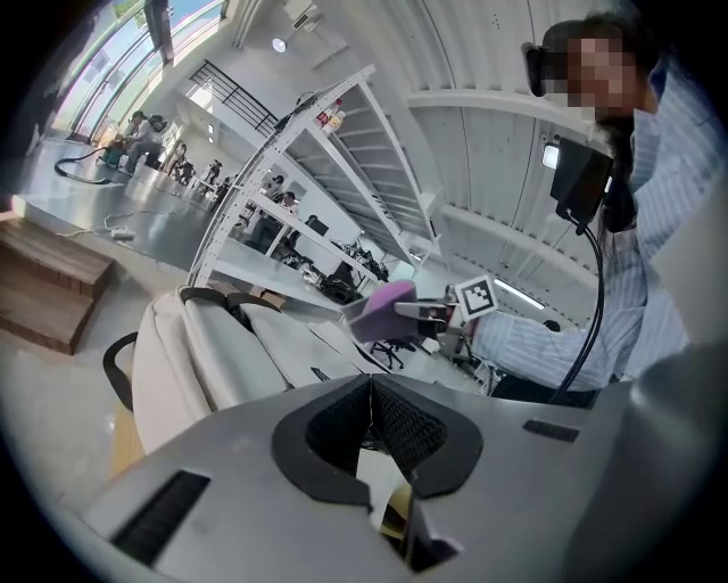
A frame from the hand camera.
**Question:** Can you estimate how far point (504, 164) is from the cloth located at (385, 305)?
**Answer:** Close to 7.7 feet.

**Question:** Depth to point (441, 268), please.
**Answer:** Its depth is about 15.9 feet.

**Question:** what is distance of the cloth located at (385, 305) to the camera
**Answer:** Roughly 1.2 feet from the viewpoint.

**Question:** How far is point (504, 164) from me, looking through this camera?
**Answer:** 4.5 feet.

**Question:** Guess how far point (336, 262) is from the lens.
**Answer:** Its depth is about 15.1 feet.

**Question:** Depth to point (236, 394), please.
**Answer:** Estimated at 0.3 feet.

